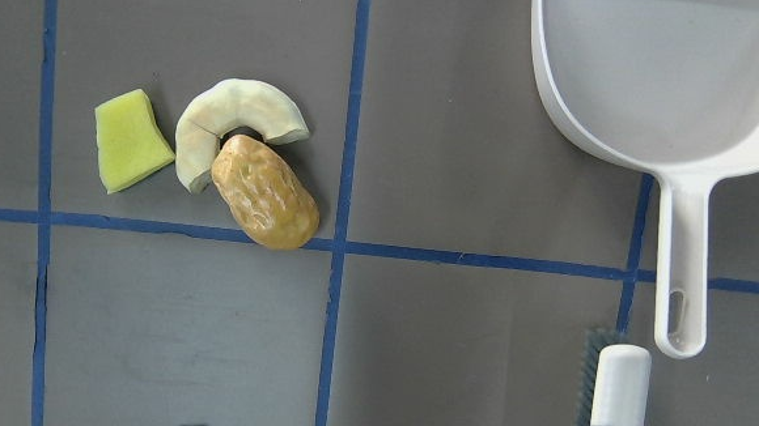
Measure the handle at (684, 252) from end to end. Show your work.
Physical span ~ 12.6 cm
Edges: (680, 357), (687, 180)
Span in pixels = sqrt((687 - 680)**2 + (357 - 180)**2) = 177 px
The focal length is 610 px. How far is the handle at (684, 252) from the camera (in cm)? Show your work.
Depth = focal length * physical span / span in pixels = 610 * 12.6 / 177 = 43.4 cm
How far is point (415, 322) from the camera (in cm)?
49.7
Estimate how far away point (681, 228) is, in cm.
41.7
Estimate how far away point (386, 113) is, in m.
0.473
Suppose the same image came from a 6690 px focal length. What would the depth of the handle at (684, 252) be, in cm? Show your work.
Depth = focal length * physical span / span in pixels = 6690 * 12.6 / 177 = 476.2 cm
